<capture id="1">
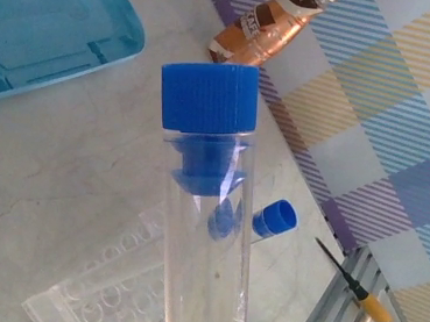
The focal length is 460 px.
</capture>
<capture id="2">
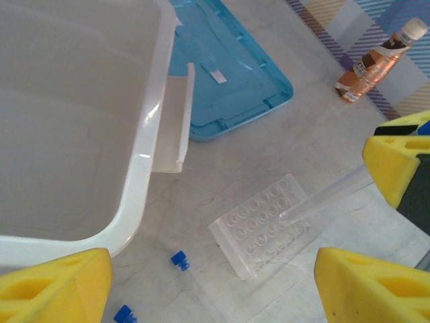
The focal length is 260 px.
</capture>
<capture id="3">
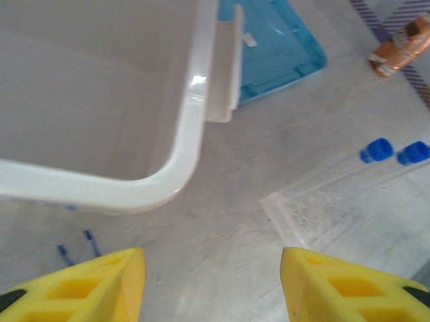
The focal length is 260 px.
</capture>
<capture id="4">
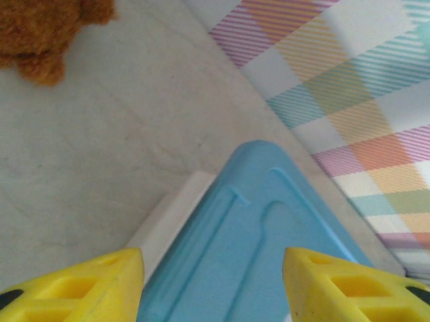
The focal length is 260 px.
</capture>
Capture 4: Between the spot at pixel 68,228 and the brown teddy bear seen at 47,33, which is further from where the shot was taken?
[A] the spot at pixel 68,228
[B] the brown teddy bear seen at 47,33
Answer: [A]
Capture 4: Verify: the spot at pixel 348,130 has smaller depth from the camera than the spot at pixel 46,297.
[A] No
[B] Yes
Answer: [A]
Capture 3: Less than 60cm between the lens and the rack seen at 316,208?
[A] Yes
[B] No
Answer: [A]
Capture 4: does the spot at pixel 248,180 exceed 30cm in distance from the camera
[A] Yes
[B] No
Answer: [B]
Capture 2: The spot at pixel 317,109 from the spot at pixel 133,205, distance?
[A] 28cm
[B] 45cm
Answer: [B]
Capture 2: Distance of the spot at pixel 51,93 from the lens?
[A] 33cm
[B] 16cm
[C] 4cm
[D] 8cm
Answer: [A]
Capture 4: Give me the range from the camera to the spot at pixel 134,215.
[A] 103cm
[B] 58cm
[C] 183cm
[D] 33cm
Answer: [D]
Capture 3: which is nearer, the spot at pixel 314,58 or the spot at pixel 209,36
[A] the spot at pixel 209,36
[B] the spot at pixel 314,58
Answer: [A]
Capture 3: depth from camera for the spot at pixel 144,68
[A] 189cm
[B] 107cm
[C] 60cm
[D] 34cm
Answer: [D]
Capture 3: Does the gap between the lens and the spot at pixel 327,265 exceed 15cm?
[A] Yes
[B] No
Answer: [B]
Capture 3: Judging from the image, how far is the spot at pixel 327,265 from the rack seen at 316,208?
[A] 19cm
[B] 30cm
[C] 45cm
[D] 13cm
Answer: [B]
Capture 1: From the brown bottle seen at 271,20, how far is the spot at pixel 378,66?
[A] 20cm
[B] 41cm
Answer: [A]
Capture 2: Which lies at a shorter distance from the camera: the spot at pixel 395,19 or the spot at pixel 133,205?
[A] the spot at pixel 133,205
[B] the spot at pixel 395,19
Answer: [A]
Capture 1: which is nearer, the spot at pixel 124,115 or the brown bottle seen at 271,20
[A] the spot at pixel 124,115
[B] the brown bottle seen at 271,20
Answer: [A]
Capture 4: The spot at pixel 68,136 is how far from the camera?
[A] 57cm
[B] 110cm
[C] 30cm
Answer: [C]
